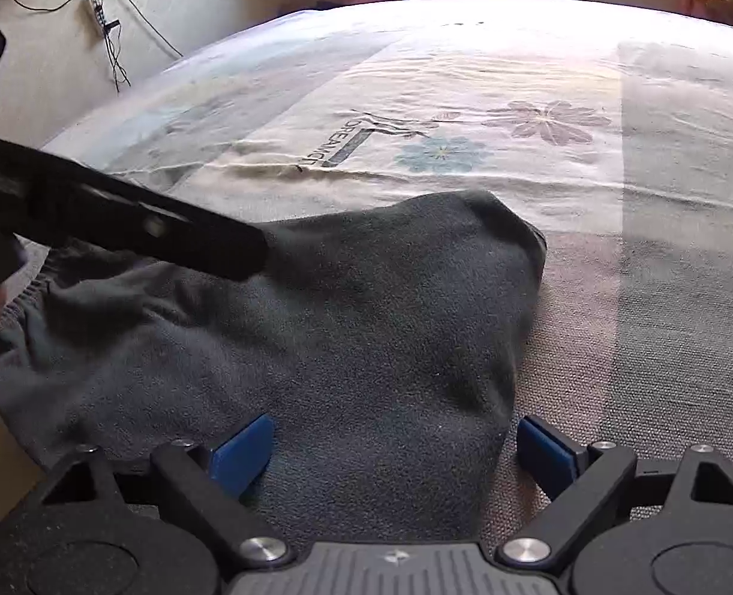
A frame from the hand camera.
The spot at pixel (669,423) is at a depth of 136 millimetres.
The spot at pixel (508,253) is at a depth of 187 millimetres.
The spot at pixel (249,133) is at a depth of 432 millimetres.
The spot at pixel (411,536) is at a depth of 117 millimetres.
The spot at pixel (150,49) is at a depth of 1653 millimetres.
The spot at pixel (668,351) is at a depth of 158 millimetres.
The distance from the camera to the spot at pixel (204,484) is 75 millimetres.
